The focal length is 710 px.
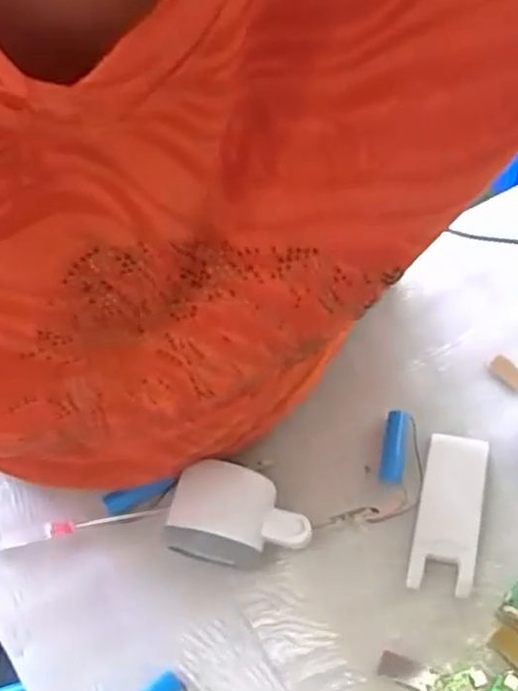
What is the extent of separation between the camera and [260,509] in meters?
0.408

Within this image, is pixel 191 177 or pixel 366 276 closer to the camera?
pixel 191 177

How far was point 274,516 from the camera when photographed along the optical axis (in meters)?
0.408

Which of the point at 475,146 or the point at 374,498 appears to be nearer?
the point at 475,146

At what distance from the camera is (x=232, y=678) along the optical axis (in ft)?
1.305

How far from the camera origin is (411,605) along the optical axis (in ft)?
1.315

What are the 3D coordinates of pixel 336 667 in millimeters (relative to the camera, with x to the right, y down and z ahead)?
(44, 186, 390)

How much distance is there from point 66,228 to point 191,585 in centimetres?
27.3

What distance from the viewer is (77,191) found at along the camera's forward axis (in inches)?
8.76

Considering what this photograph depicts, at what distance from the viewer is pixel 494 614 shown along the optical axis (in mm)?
389

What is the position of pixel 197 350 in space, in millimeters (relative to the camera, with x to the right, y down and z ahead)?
(-23, 3, 275)

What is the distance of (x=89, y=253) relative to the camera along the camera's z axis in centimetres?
24.0

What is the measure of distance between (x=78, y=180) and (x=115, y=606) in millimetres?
302

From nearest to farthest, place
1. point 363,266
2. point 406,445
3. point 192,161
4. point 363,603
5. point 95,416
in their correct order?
point 192,161, point 363,266, point 95,416, point 363,603, point 406,445

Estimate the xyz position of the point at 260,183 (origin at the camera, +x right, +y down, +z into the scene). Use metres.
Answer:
(0.001, -0.051, 0.237)

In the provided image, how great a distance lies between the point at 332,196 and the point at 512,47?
66mm

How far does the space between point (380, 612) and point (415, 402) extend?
14.4 centimetres

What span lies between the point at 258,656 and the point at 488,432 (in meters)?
0.205

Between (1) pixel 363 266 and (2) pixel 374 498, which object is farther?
(2) pixel 374 498

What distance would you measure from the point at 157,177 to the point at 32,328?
0.068m

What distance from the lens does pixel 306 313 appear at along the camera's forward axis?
26.0 centimetres

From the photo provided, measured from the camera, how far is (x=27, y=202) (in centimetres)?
22.1

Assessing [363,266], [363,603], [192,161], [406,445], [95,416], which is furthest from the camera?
[406,445]
